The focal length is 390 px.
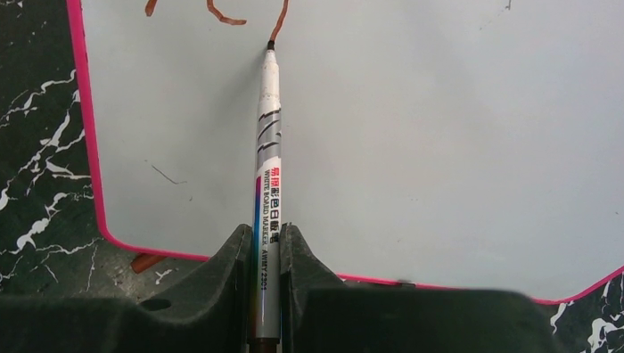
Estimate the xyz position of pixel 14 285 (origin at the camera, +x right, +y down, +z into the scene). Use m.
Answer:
(-0.226, 0.083, 0.275)

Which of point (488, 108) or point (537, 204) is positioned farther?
point (537, 204)

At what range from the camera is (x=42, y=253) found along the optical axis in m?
0.282

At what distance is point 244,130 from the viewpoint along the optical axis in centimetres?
21.2

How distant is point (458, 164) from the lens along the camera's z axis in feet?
0.786

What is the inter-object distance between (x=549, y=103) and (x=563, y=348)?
1.063 feet

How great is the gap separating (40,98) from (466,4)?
0.999 ft

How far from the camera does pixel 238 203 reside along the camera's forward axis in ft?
0.827

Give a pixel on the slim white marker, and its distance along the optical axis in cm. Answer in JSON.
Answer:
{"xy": [267, 148], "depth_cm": 14.4}

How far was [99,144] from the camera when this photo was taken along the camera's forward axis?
211 mm

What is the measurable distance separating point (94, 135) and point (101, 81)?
0.120ft

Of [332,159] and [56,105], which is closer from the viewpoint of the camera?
[332,159]

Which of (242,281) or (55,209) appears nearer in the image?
(242,281)

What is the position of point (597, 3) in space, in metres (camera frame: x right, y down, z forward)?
(0.124, -0.076, 0.178)

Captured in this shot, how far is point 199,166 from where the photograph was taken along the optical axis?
0.228 meters

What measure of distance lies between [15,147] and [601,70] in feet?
1.256

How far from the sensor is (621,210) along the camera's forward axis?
280 mm

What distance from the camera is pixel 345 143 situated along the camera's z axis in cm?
22.3
